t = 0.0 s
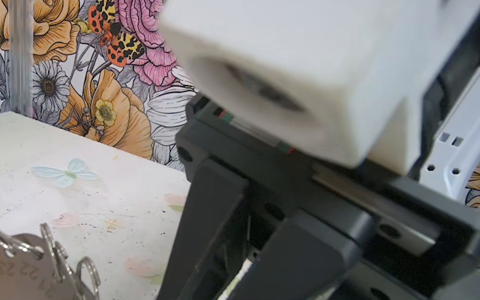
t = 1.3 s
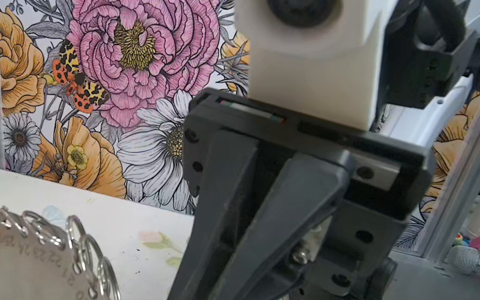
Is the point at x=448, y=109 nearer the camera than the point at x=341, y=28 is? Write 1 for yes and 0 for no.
0
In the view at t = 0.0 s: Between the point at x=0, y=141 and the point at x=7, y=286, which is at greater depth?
the point at x=0, y=141
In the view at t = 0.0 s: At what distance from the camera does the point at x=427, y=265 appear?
11.2 cm
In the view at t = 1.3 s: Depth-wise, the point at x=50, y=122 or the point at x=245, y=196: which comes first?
the point at x=245, y=196
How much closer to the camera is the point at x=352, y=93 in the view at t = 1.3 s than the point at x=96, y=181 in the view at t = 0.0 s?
39.0 cm
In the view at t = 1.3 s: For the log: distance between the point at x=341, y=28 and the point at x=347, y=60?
3.1 cm
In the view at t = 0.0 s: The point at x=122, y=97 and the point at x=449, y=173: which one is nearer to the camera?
the point at x=449, y=173
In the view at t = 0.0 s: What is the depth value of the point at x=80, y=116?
75.6 cm
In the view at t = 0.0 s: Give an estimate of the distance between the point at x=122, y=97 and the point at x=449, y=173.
60.6 cm
